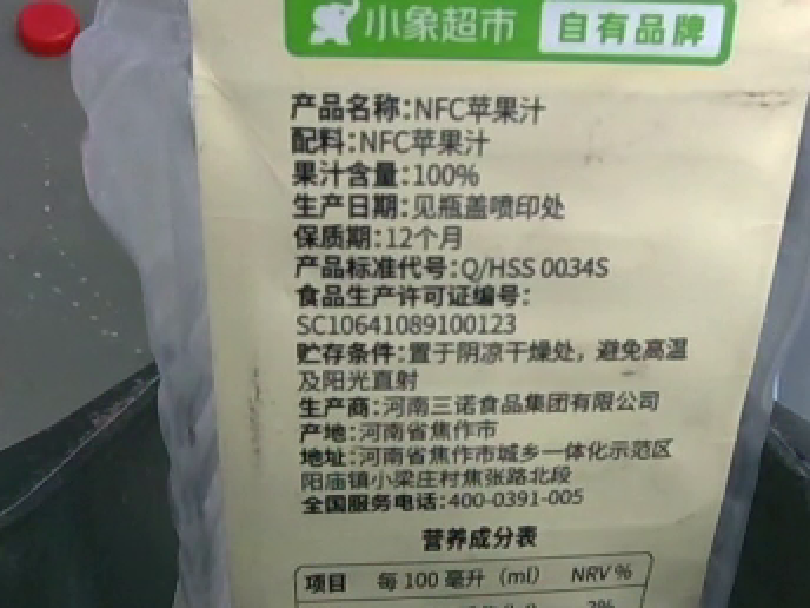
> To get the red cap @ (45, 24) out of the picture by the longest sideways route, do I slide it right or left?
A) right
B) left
A) right
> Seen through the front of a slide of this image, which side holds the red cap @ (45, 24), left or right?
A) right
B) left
B) left
